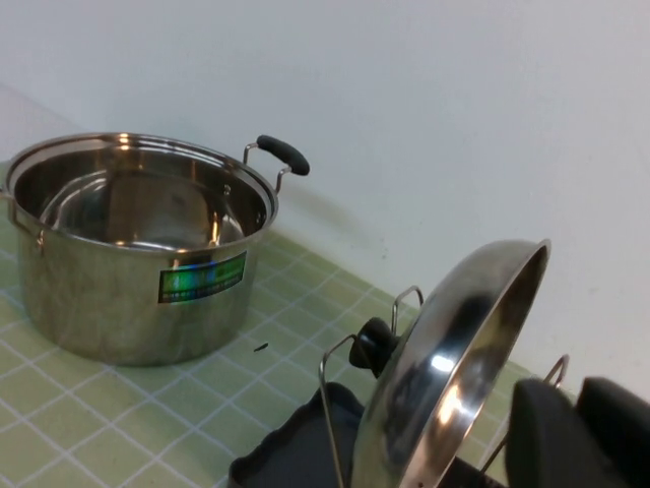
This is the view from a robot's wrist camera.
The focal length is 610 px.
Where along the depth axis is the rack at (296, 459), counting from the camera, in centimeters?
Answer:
47.5 cm
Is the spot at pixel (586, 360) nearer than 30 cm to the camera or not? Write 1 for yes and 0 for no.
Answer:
0
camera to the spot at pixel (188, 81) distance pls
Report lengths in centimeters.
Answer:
77.6 cm
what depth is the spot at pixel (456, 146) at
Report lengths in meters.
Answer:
0.615 m
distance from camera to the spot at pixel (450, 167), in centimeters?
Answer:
62.9 cm
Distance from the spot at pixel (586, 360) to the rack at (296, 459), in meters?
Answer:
0.332 m
